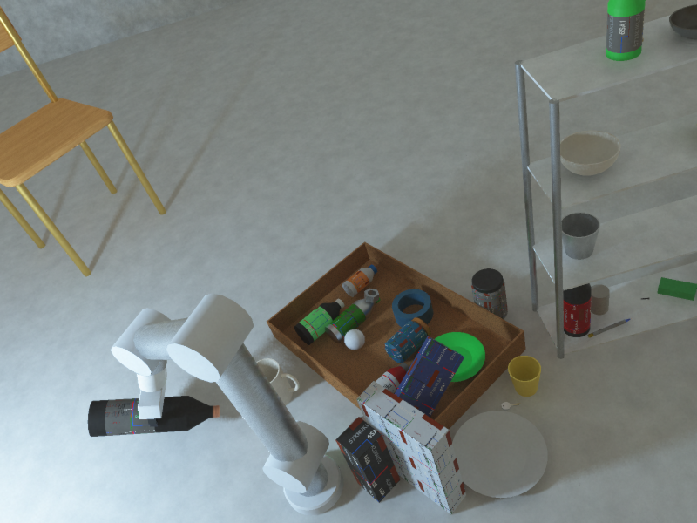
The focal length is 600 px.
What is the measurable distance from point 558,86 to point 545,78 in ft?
0.12

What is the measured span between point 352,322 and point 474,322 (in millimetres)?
337

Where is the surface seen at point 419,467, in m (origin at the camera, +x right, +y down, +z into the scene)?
(0.145, 0.421, 1.231)

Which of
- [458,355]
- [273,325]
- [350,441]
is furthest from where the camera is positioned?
[273,325]

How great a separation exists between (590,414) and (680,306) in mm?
394

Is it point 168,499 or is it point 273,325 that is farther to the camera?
point 273,325

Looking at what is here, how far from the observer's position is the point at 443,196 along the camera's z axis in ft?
6.80

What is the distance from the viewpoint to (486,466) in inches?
52.96

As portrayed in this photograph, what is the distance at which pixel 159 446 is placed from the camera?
1.62 metres

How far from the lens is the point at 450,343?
160.4 cm

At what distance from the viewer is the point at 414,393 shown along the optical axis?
1.43 meters

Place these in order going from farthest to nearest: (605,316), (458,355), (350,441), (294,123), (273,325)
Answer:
(294,123)
(273,325)
(605,316)
(458,355)
(350,441)

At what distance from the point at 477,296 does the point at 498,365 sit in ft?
0.63

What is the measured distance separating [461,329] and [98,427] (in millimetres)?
959

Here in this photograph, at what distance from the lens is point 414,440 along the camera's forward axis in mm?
1139

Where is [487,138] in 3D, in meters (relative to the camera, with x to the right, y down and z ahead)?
(0.520, -0.461, 2.252)

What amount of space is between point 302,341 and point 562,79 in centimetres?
102.1

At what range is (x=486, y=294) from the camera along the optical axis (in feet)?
5.09

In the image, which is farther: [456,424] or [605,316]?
[605,316]

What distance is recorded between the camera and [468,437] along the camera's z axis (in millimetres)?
1399

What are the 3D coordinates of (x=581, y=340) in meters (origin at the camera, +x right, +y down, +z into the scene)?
(0.587, 0.199, 1.515)

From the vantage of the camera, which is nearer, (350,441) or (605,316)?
(350,441)

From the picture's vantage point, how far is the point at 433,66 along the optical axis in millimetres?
2762
